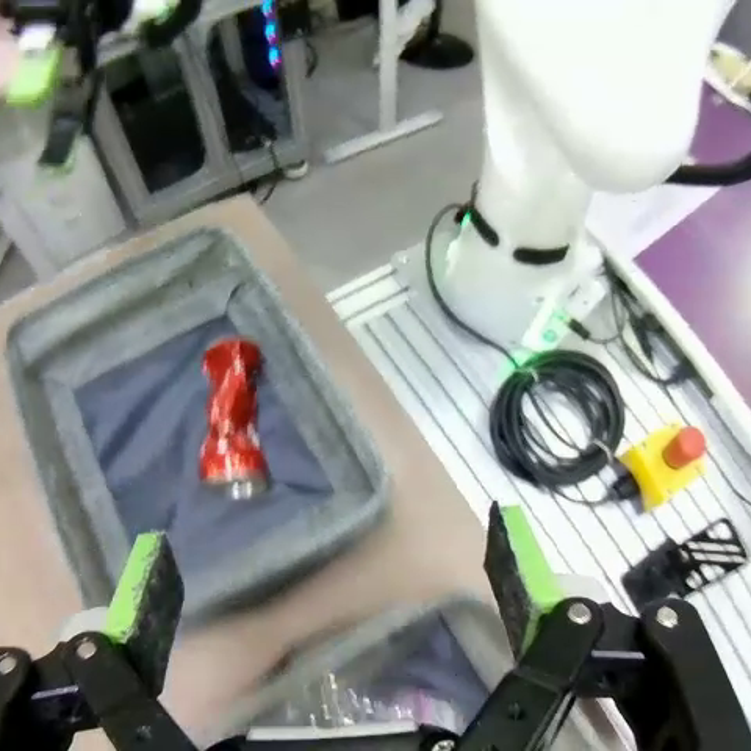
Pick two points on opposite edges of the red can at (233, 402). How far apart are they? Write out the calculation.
Physical size: about 12.4 cm
Endpoints: (233, 338), (233, 496)
Apparent size = 496 - 338 = 158 px
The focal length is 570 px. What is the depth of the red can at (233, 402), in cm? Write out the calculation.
Distance = focal length * physical size / apparent size = 570 * 12.4 / 158 = 44.7 cm
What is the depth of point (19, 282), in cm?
171.9
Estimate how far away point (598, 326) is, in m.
0.62
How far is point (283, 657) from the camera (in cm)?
38.3
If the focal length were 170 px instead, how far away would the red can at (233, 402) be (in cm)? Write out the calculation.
Distance = focal length * physical size / apparent size = 170 * 12.4 / 158 = 13.3 cm
